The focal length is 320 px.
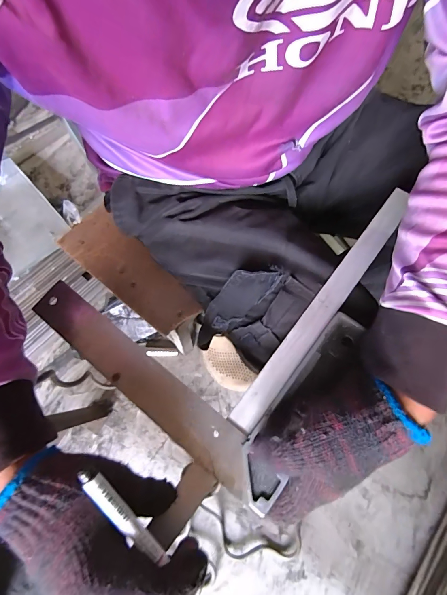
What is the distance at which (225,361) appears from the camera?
68.5 cm

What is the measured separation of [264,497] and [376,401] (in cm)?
12.3

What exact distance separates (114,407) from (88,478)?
1.661ft

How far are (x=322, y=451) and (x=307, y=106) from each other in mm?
292

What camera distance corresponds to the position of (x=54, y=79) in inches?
7.58

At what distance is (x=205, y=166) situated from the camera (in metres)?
0.308

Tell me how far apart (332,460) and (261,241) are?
215 mm

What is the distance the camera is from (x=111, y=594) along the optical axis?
0.639 feet

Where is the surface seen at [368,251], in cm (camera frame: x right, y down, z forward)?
(15.4, -4.9, 33.5)

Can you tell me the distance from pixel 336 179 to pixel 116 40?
302 mm

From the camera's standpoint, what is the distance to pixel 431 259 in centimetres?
23.6

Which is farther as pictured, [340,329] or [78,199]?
[78,199]

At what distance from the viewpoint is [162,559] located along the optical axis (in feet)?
0.742

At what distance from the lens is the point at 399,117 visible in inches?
15.78

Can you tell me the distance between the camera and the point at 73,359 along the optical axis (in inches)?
28.18

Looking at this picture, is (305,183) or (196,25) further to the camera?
(305,183)

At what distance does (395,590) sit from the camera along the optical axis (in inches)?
22.92

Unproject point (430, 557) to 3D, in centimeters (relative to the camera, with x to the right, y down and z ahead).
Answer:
(39.1, 49.1, 59.7)

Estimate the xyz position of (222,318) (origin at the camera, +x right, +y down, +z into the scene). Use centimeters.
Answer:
(-0.1, 2.3, 35.3)

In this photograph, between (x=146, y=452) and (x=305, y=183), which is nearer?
(x=305, y=183)

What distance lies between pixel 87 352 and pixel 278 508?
0.225m

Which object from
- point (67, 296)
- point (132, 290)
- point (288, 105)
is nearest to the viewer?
point (288, 105)

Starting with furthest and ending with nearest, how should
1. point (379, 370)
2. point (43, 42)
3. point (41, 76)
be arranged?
1. point (379, 370)
2. point (41, 76)
3. point (43, 42)
